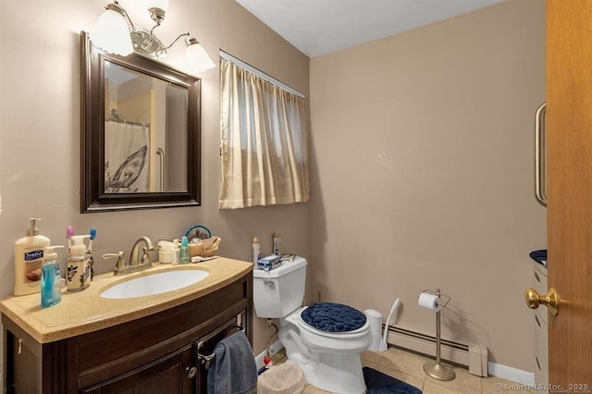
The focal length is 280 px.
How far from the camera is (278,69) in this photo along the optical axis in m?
2.23

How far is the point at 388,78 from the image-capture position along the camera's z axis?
7.41 ft

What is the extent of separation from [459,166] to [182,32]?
1.96m

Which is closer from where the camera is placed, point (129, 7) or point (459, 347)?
point (129, 7)

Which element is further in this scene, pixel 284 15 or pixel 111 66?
pixel 284 15

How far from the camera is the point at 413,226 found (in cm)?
218

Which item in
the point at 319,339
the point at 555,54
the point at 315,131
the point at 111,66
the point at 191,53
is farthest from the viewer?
the point at 315,131

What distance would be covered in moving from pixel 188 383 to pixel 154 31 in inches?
60.2

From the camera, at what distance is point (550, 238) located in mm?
755

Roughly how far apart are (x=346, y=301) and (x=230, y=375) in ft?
5.29

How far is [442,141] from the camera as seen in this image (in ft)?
6.79

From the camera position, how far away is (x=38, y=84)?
1014mm

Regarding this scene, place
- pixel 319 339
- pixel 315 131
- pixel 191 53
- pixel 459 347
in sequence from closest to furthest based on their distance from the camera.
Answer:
1. pixel 191 53
2. pixel 319 339
3. pixel 459 347
4. pixel 315 131

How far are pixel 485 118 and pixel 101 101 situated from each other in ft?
7.36

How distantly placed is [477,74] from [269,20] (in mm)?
1519

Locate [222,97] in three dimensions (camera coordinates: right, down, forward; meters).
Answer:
(-0.45, -0.60, 1.71)

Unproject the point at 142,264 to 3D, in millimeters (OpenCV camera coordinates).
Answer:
(-675, 296, 1241)

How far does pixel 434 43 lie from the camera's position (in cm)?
209

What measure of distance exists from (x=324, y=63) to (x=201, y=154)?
158cm

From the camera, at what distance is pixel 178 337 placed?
0.93m

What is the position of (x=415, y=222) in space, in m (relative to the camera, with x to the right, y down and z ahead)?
(0.93, 0.20, 2.18)

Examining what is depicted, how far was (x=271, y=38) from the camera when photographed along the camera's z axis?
7.04 ft
